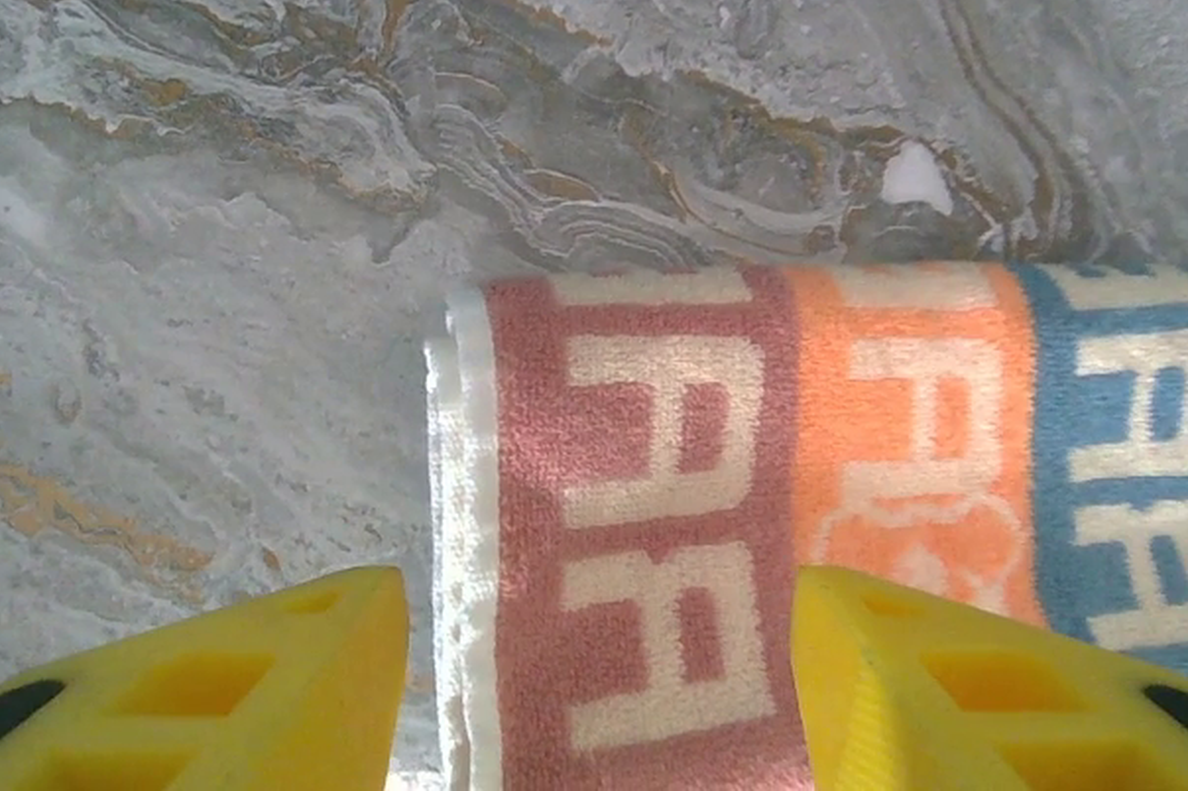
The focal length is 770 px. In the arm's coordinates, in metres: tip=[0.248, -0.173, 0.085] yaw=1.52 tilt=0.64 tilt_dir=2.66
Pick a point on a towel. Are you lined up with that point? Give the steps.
Towel: pixel (964, 431)
Where the gripper would land if lowered straight down: (520, 549)
Offset right in the image ≈ 0.100 m
Offset up in the image ≈ 0.020 m
Image right, in the arm's axes = (cos(yaw), sin(yaw)) = (cos(1.52), sin(1.52)) = (0.051, 0.999)
Image up, in the arm's axes = (-sin(yaw), cos(yaw)) = (-0.999, 0.051)
Move = offset right × image right + offset up × image up = 0.100 × (0.051, 0.999) + 0.020 × (-0.999, 0.051) = (-0.015, 0.101) m
Goal = tip + move = (0.248, -0.173) + (-0.015, 0.101) = (0.233, -0.072) m
Length of the move = √((-0.015)² + 0.101²) = 0.102 m
Lined up (within 0.02 m)? 0.102 ≥ 0.02, so no
